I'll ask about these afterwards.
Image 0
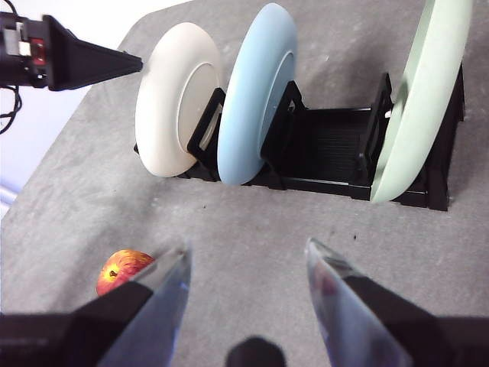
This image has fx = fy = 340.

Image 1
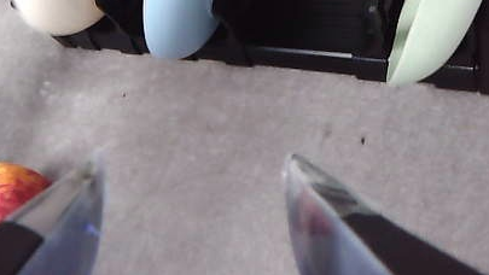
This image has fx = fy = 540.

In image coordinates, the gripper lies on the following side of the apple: right.
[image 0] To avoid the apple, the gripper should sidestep right.
